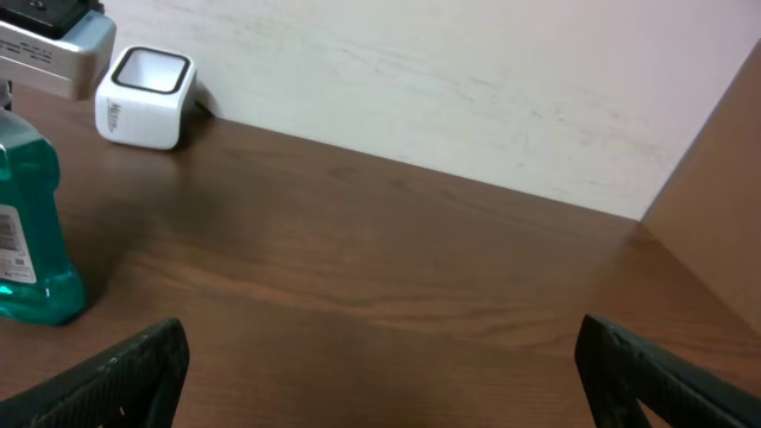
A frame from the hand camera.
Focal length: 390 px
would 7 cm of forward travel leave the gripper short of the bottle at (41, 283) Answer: yep
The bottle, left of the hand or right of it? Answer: left
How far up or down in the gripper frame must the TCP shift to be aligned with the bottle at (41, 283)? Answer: down by 5.9 cm
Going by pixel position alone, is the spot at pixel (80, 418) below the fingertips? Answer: yep
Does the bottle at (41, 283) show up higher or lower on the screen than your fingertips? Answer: higher
